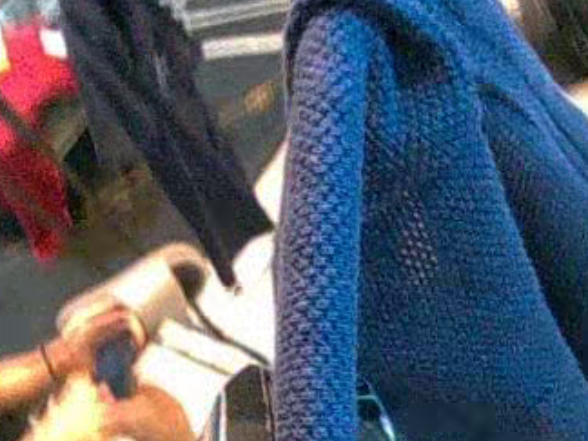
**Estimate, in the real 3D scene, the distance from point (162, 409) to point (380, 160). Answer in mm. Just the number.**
972

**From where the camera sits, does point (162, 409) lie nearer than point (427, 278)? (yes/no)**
no

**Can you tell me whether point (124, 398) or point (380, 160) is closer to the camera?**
point (380, 160)

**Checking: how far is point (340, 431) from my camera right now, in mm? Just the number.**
71

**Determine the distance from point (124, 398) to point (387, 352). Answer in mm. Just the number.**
929

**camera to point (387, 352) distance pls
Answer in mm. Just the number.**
107

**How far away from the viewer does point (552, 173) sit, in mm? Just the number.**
122

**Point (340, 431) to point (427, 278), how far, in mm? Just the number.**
37

